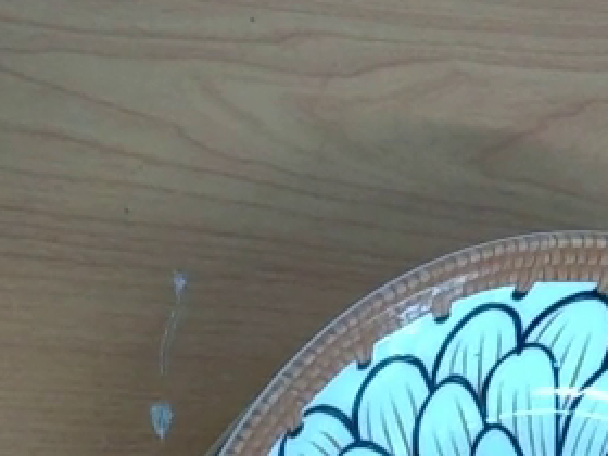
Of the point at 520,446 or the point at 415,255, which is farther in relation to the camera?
the point at 415,255

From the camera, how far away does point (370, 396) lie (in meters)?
0.188

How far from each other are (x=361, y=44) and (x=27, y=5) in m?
0.091

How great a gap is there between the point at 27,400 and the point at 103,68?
88 millimetres

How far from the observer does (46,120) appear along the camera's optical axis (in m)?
0.216

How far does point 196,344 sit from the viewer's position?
0.212 metres

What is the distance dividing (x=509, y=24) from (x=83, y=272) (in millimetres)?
147

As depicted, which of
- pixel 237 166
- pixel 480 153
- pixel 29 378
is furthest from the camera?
pixel 480 153

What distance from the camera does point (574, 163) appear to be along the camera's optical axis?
10.19 inches

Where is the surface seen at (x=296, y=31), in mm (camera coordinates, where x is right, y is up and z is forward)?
(-2, 54, 243)

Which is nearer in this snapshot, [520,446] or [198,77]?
[520,446]

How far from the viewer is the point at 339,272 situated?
22.8cm

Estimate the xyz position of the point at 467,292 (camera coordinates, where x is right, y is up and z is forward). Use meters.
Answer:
(0.036, -0.014, 0.190)

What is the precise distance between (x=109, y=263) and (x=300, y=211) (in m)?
0.053

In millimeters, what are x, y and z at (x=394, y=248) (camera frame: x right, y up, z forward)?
(24, -6, 234)

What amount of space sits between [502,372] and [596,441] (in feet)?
0.109

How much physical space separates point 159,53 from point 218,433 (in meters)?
0.101

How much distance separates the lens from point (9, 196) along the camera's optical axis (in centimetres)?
20.8

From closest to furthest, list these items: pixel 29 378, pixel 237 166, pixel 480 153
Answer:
pixel 29 378
pixel 237 166
pixel 480 153

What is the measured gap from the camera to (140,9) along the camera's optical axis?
231 mm

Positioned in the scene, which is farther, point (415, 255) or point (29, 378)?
point (415, 255)

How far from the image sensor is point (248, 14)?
0.789 feet

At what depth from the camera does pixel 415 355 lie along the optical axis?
191mm
